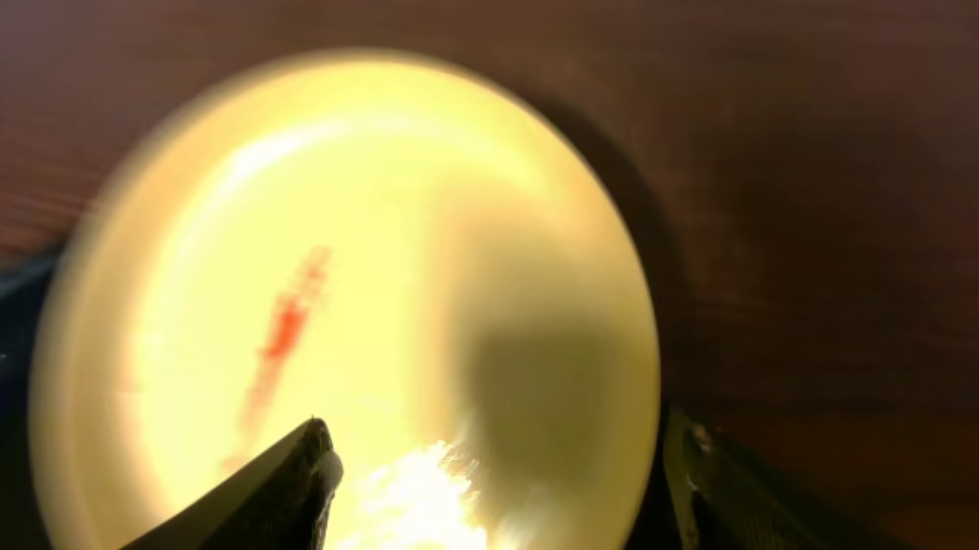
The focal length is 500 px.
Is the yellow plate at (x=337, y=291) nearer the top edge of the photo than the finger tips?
Yes.

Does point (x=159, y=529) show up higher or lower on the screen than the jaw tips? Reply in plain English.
Point (x=159, y=529) is lower in the image.

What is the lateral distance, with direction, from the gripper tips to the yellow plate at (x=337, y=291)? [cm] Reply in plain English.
About 4.7 cm to the left.

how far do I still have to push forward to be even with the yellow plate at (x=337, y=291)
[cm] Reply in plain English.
6.9 cm from the fingertips.

